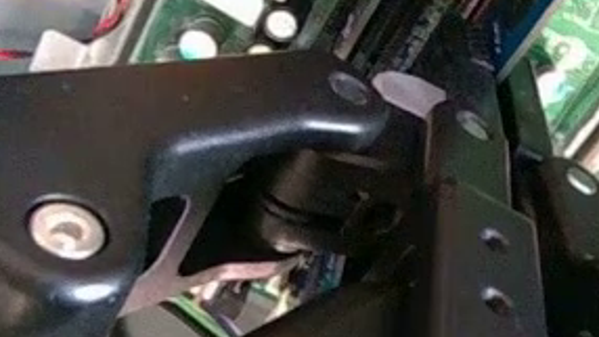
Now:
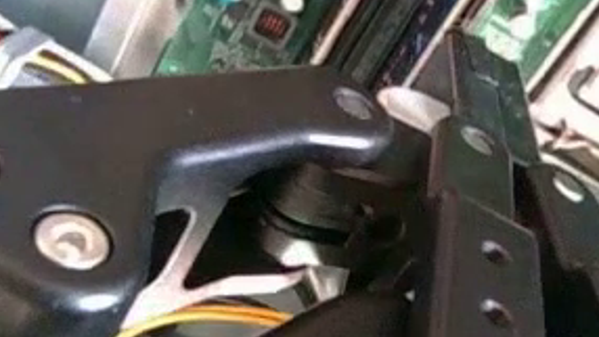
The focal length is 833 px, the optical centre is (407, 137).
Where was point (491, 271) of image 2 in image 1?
on the gripper
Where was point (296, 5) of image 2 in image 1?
hidden
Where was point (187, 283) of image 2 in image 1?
on the gripper
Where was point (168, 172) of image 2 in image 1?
on the gripper
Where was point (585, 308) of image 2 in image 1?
on the gripper
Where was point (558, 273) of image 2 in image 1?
on the gripper
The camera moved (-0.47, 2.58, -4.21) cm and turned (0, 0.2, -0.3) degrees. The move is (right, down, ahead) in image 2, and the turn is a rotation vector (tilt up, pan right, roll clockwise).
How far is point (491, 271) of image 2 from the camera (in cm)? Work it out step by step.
In image 1: it moves with the camera, so can't triangulate
Depth by eye ~ 9.1 cm
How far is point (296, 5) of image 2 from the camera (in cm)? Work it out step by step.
In image 1: hidden, so can't triangulate
Depth by eye ~ 21.5 cm
